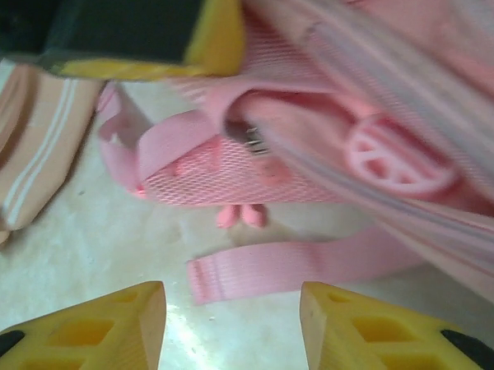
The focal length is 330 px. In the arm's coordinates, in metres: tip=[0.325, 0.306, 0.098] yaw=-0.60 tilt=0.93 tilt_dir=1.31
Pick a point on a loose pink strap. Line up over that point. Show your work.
Loose pink strap: pixel (298, 263)
Going straight down, the gripper lands at: (302, 305)
Error right in the picture ≈ 0.000 m
Error up in the picture ≈ 0.021 m
Picture right, in the arm's axes = (cos(yaw), sin(yaw)) = (cos(-0.60), sin(-0.60)) = (0.825, -0.565)
Picture up, in the arm's axes = (-sin(yaw), cos(yaw)) = (0.565, 0.825)
Move = error right · picture right + error up · picture up = 0.000 · (0.825, -0.565) + 0.021 · (0.565, 0.825) = (0.012, 0.017) m
Target = tip + move = (0.325, 0.306) + (0.012, 0.017) = (0.337, 0.323) m
Distance to move = √(0.012² + 0.017²) = 0.021 m
Lined up before the move (within 0.02 m)? 0.021 ≥ 0.02, so no
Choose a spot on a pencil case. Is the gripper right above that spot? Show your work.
Pencil case: pixel (26, 173)
Going straight down, the gripper lands at: (302, 305)
Error right in the picture ≈ -0.218 m
Error up in the picture ≈ 0.106 m
Picture right, in the arm's axes = (cos(yaw), sin(yaw)) = (cos(-0.60), sin(-0.60)) = (0.825, -0.565)
Picture up, in the arm's axes = (-sin(yaw), cos(yaw)) = (0.565, 0.825)
Move = error right · picture right + error up · picture up = -0.218 · (0.825, -0.565) + 0.106 · (0.565, 0.825) = (-0.120, 0.211) m
Target = tip + move = (0.325, 0.306) + (-0.120, 0.211) = (0.205, 0.517) m
Distance to move = √((-0.120)² + 0.211²) = 0.243 m
Lined up (within 0.02 m)? 0.243 ≥ 0.02, so no
